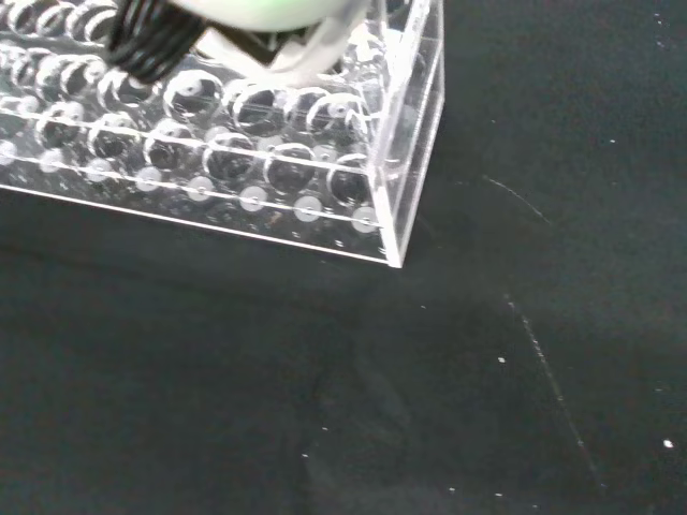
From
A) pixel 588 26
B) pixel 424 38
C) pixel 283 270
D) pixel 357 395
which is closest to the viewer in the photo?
pixel 424 38

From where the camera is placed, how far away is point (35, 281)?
26.9 cm

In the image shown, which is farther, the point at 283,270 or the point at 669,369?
the point at 283,270

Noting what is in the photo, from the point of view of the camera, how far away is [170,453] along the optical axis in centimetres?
23.4

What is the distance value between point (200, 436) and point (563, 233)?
5.99 inches

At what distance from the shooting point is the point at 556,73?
27.5 centimetres

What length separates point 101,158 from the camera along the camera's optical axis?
0.283 metres

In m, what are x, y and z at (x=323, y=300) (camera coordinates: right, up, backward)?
(-0.009, -0.016, -0.249)

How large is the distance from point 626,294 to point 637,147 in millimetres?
62

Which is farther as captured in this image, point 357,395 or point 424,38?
point 357,395

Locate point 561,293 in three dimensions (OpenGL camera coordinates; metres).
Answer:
(0.078, -0.013, -0.237)

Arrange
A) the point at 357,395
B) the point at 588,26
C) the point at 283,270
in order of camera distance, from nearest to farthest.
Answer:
the point at 357,395
the point at 283,270
the point at 588,26

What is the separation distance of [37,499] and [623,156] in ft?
0.823

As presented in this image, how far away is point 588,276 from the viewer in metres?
0.239

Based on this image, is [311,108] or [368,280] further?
[311,108]

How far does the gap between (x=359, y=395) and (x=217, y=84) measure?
0.148m

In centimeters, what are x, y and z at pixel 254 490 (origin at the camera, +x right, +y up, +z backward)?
(-3.1, -8.0, -22.5)

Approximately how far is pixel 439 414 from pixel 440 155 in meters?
0.105

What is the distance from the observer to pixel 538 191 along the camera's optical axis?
25.5 cm

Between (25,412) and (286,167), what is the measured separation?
5.36 inches

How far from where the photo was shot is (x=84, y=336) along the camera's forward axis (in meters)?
0.257

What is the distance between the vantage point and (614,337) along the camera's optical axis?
0.750ft

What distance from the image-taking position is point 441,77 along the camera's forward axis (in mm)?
260
